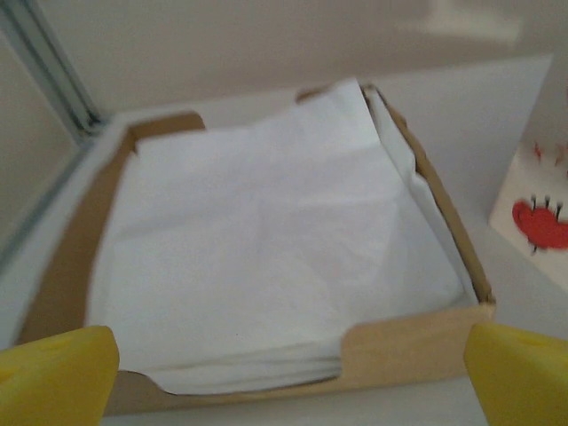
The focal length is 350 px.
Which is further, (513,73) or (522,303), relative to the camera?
(513,73)

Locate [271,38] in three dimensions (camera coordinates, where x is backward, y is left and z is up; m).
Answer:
(-0.415, 0.016, 0.208)

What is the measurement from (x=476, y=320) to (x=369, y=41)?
37.1 cm

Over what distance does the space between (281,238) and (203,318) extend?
0.215 ft

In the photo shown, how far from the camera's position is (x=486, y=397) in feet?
0.278

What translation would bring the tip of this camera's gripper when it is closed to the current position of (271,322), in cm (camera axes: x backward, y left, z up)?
(-8.1, 0.8, -2.0)

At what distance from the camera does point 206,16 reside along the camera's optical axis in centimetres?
40.1

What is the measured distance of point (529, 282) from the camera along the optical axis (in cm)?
19.9

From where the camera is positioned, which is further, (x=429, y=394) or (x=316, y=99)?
(x=316, y=99)

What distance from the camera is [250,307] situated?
0.600 ft

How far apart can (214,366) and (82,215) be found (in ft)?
0.446

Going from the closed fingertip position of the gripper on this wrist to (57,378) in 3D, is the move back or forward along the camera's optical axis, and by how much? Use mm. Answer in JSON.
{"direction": "back", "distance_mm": 22}

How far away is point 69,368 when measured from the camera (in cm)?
7.6

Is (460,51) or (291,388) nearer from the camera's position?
(291,388)

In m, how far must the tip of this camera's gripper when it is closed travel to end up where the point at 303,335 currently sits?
0.077

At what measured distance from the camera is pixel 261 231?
222 mm

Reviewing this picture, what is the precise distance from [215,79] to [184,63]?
0.042 m

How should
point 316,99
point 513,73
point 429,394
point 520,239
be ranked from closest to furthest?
point 429,394, point 520,239, point 316,99, point 513,73

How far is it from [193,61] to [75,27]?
0.142m

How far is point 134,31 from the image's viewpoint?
0.415 meters

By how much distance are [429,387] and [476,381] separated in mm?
91

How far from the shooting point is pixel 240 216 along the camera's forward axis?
235 millimetres

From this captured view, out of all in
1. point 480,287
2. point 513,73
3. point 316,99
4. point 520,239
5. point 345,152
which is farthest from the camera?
point 513,73

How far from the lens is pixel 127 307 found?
196mm

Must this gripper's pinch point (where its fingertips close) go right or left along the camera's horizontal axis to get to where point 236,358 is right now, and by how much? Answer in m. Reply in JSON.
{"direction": "left", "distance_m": 0.024}

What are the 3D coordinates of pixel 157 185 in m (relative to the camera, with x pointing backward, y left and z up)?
(-0.268, 0.098, 0.021)

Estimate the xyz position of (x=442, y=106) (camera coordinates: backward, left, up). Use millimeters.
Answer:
(-345, -157, 106)
